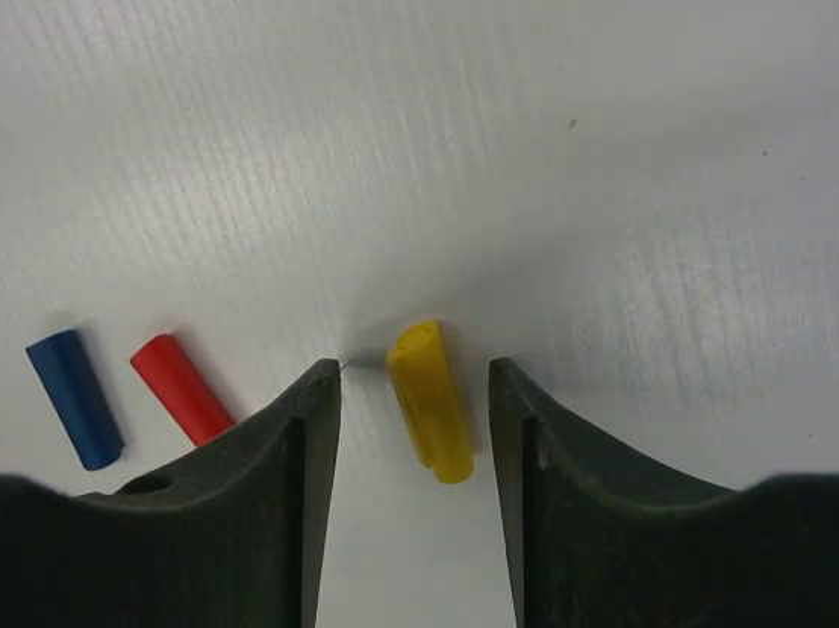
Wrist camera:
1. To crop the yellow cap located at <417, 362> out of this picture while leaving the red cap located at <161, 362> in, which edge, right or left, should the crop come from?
right
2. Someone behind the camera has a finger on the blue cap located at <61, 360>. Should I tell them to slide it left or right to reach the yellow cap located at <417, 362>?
right
